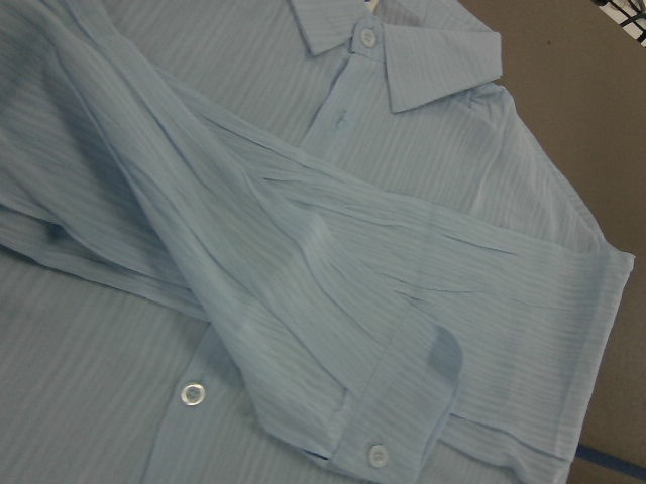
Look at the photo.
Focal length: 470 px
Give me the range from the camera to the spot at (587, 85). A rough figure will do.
42 centimetres
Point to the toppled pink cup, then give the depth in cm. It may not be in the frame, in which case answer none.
none
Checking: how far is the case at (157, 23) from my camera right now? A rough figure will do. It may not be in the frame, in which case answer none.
none
